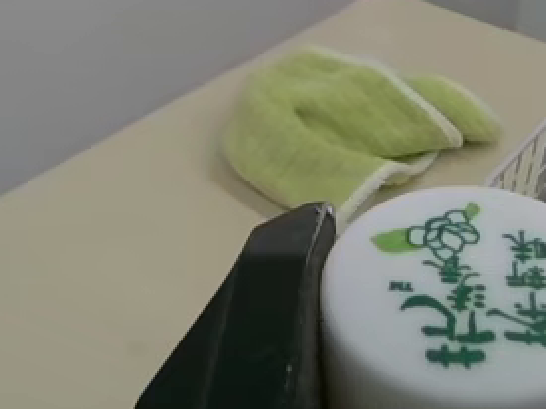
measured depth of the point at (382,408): 2.8in
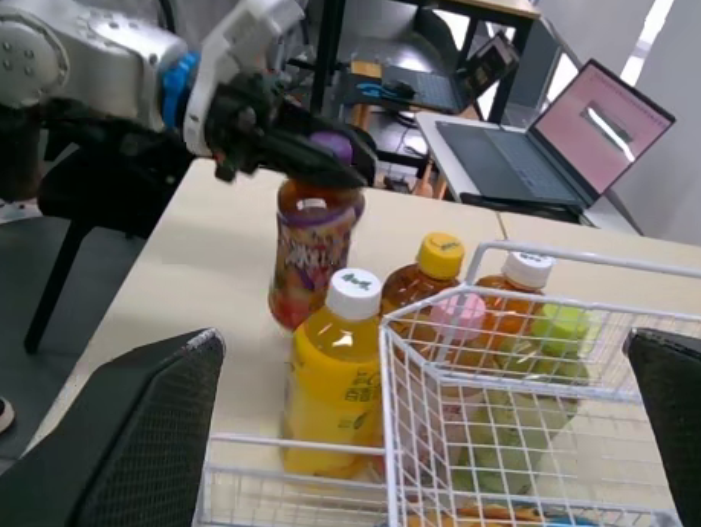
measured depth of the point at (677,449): 3.3in
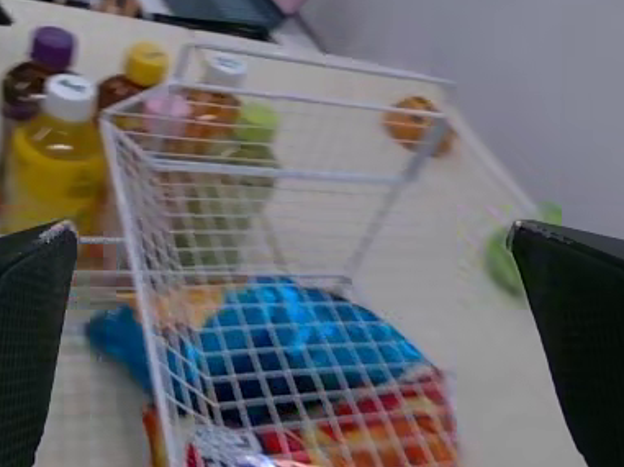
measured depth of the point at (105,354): 15.7in
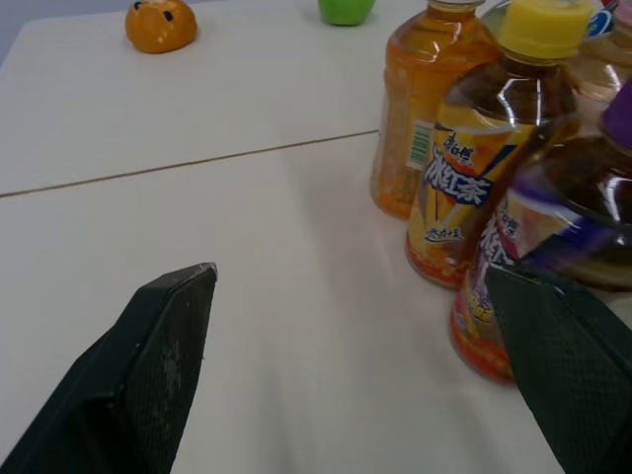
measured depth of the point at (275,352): 8.1in
